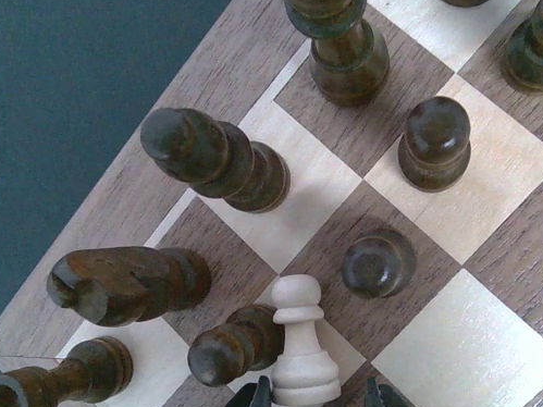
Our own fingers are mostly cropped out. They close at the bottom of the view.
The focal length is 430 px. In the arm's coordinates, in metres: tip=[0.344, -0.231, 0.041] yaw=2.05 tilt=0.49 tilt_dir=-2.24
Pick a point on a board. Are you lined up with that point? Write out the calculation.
Board: at (521, 340)
Where the gripper would land: (319, 405)
Gap right in the picture ~ 0.043 m
Gap up in the picture ~ 0.015 m
Picture right, in the arm's axes = (cos(yaw), sin(yaw)) = (cos(2.05), sin(2.05)) = (-0.461, 0.887)
Picture up, in the arm's axes = (-sin(yaw), cos(yaw)) = (-0.887, -0.461)
Move = gap right * picture right + gap up * picture up = 0.043 * (-0.461, 0.887) + 0.015 * (-0.887, -0.461) = (-0.033, 0.031) m
New position = tip + move = (0.344, -0.231) + (-0.033, 0.031) = (0.311, -0.200) m
Length of the move = sqrt((-0.033)**2 + 0.031**2) = 0.045 m
Lined up (within 0.02 m)? 0.045 >= 0.02, so no
